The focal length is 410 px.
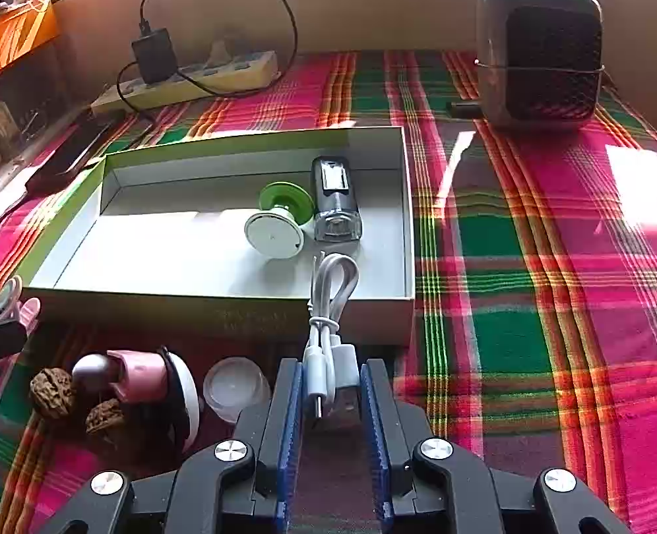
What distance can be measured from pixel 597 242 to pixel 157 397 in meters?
0.261

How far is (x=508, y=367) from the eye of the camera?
0.171 meters

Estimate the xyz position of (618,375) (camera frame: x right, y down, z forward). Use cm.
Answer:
(14.2, 5.3, 15.6)

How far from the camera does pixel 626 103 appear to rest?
0.366m

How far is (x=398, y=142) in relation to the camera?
0.874 feet

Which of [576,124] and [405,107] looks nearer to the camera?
[576,124]

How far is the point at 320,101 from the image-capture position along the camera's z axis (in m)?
0.390

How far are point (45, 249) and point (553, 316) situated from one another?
320 mm

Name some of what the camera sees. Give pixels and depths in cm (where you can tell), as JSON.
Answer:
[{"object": "clear rectangular gadget", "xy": [336, 200]}, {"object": "plaid cloth", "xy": [594, 289], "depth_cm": 19.2}, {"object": "power strip", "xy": [198, 82], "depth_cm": 43.7}, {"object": "coiled white cable", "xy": [330, 329]}, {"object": "dark heater", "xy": [541, 59], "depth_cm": 25.6}, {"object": "clear round lid", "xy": [237, 387]}]

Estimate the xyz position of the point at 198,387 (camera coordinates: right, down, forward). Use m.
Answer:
(-0.063, 0.059, 0.184)

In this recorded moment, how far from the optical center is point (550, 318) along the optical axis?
18.6 centimetres

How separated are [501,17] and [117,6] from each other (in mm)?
555

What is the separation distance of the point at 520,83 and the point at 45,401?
378 millimetres

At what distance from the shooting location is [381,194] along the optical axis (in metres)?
0.265

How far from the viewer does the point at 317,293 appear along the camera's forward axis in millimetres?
140

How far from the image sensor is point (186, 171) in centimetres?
30.2

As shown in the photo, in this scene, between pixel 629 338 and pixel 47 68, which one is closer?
pixel 629 338

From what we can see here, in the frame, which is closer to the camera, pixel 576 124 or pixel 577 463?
pixel 577 463
